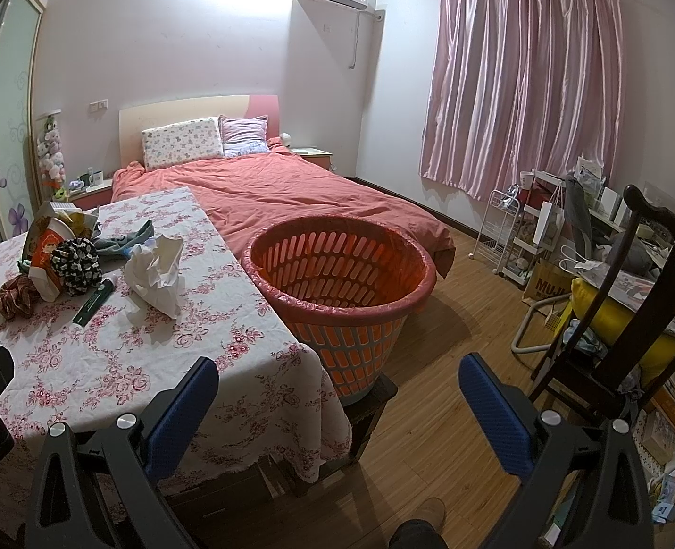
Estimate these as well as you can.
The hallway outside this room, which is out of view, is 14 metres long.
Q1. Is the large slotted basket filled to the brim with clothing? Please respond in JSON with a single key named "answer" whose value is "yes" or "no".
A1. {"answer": "no"}

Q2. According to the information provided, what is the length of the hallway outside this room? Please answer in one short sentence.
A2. The hallway is 14 metres long.

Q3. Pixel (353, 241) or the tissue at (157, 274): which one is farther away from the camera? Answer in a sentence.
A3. Pixel (353, 241), it's more distant.

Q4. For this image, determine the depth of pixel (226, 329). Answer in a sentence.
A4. Its depth is about 0.252 m.

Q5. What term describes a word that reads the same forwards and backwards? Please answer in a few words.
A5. A palindrome.

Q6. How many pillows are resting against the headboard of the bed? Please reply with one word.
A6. Two

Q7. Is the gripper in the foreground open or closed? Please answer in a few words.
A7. The gripper is open.

